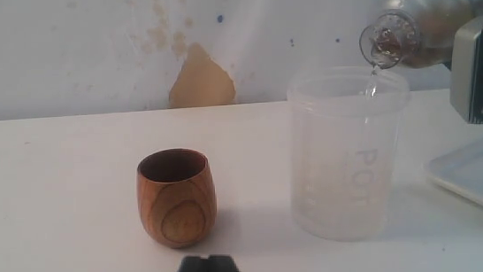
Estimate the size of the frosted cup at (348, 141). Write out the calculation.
Physical span ≈ 16.1 cm
Endpoints: (348, 67), (348, 240)
Apparent span = 240 - 67 = 173 px
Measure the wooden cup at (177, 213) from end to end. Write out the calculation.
Physical span ≈ 9.3 cm
Endpoints: (171, 149), (181, 248)
Apparent span = √((181 - 171)² + (248 - 149)²) = 100 px
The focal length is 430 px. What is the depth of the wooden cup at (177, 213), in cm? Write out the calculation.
Depth = focal length · physical span / apparent span = 430 · 9.3 / 100 = 40.0 cm
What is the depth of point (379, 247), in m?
0.39
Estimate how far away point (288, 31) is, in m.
0.68
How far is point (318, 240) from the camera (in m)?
0.41
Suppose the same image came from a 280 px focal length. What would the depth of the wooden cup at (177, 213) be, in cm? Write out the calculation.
Depth = focal length · physical span / apparent span = 280 · 9.3 / 100 = 26.0 cm
